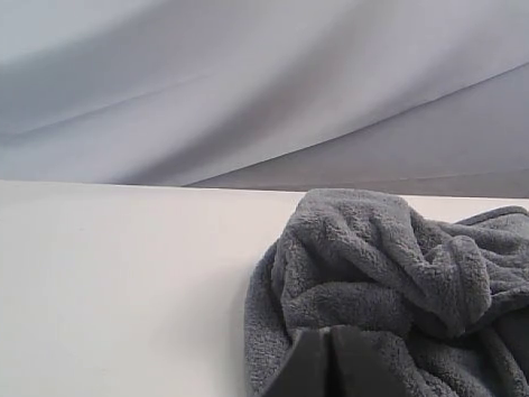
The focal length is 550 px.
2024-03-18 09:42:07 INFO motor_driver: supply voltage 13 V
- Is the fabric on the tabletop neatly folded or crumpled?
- Crumpled in a heap
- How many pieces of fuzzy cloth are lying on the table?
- Just one
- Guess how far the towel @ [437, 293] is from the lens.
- Approximately 13.8in
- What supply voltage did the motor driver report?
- The motor driver reported a supply voltage of 13 V.
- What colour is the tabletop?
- The tabletop is white.
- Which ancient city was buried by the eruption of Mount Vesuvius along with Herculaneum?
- Pompeii was buried along with Herculaneum when Mount Vesuvius erupted in AD 79.
